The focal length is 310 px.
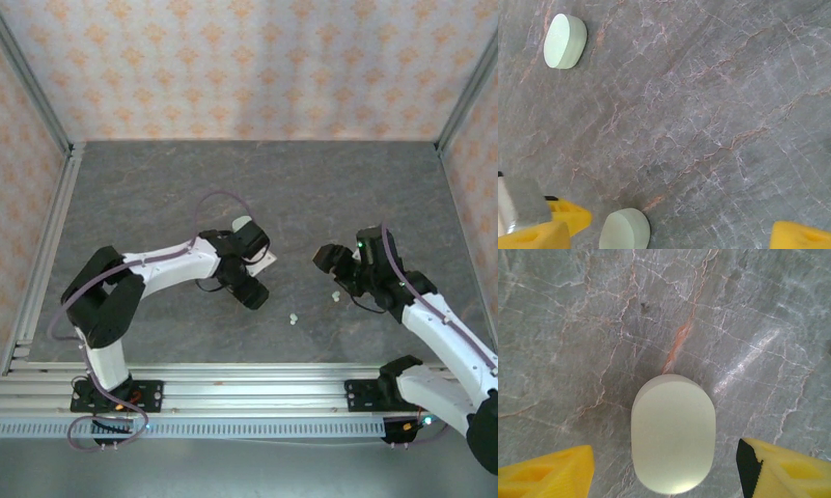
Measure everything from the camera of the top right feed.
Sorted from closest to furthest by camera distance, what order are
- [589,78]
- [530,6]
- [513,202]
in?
[513,202]
[589,78]
[530,6]

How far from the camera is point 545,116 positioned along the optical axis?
0.39m

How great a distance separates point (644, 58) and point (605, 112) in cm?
7.4

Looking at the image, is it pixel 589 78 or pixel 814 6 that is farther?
pixel 589 78

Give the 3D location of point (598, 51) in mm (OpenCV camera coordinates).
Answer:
(-67, -74, 314)

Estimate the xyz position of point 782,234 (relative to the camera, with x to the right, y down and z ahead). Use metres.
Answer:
(0.032, 0.030, 0.083)

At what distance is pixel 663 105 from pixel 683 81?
29 mm

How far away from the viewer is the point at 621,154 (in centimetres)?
29.9

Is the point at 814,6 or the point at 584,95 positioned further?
the point at 584,95

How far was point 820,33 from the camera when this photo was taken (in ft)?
0.58

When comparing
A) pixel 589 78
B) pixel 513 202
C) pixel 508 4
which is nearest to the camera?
pixel 513 202

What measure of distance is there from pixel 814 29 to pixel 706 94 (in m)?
0.08

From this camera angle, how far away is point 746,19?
20.7cm

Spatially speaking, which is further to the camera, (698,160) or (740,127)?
(698,160)

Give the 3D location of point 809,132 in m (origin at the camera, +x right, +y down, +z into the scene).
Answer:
(0.087, 0.005, 0.184)

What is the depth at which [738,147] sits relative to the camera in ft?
0.71

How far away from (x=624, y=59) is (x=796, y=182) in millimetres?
182

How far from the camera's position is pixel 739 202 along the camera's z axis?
0.715 feet

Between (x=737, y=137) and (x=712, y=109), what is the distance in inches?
1.13

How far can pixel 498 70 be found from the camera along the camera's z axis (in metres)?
0.49

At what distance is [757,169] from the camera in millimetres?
208

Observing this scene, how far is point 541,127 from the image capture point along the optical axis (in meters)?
0.40

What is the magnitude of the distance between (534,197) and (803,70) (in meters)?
0.18
